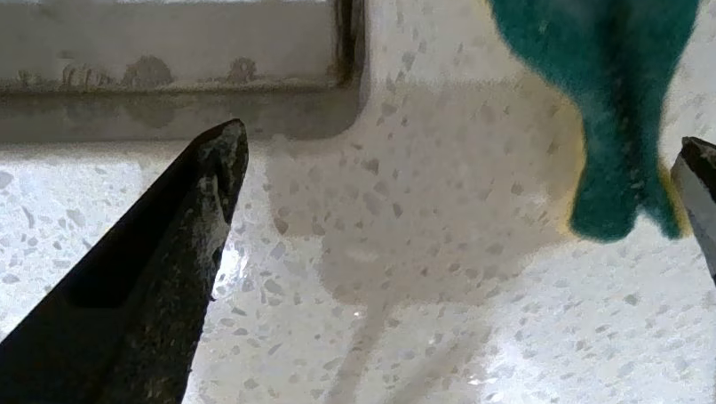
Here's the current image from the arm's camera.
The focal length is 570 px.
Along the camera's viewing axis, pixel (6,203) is 15.6 cm out.
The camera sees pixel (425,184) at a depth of 15.1 cm.
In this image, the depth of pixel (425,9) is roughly 14.4 cm.
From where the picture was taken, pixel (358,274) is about 15.6 cm away.
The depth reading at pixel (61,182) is 15.5 cm.
